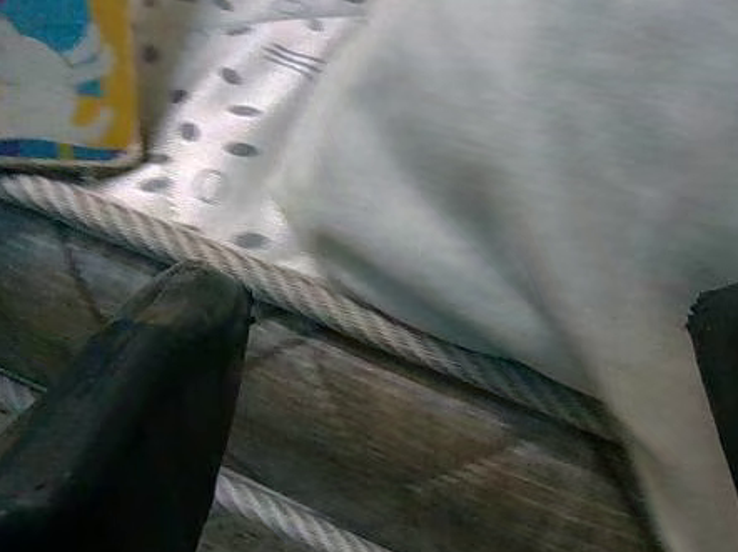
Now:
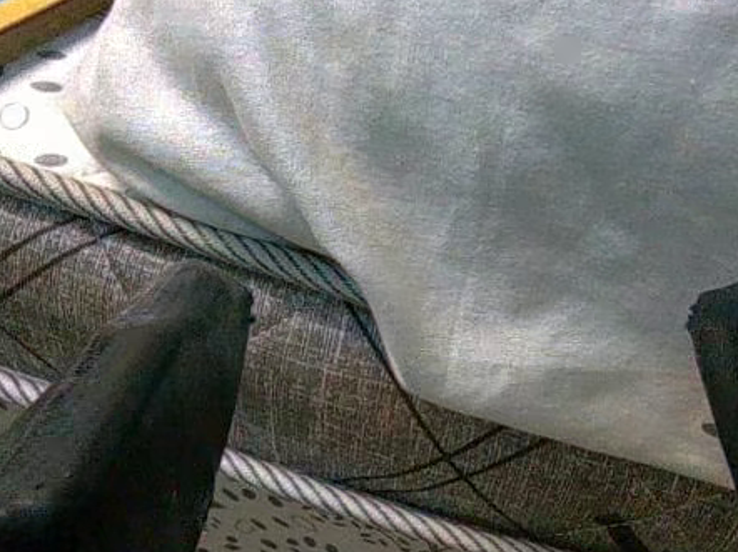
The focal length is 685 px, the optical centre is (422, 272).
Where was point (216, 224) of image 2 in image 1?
[445, 337]
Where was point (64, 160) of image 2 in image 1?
[265, 243]
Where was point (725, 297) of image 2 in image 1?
on the gripper
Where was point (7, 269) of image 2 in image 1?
hidden
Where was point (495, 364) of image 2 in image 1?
out of view
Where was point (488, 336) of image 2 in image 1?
out of view
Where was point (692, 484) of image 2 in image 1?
out of view
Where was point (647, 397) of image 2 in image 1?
out of view
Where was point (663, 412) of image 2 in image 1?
out of view
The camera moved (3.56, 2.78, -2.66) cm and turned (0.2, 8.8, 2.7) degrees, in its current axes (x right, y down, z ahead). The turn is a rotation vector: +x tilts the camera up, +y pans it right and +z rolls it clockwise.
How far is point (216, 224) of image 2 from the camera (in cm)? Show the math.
Same point in image 1: (445, 337)
Lens distortion: small
With the camera's turn undone = (445, 337) rotated by (-0.2, -8.8, -2.7) degrees = (343, 341)
Parallax in x = 343 - 216 = 127 px
Pixels from centre = 343 - 422 = -79 px
Depth = (focal length × move right - pixels from centre × move ahead) / parallax = (685 × 3.56 - (-79) × (-2.66)) / 127 = (2438.6 - 210.14) / 127 = 2228.46 / 127 = 17.5 cm
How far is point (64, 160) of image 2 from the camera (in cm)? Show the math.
Same point in image 1: (265, 243)
Lens distortion: small
With the camera's turn undone = (265, 243) rotated by (-0.2, -8.8, -2.7) degrees = (148, 254)
Parallax in y = 254 - 160 = 94 px
Pixels from centre = 254 - 272 = -18 px
Depth = (focal length × move down - pixels from centre × move ahead) / parallax = (685 × 2.78 - (-18) × (-2.66)) / 94 = (1904.3 - 47.88) / 94 = 1856.42 / 94 = 19.7 cm
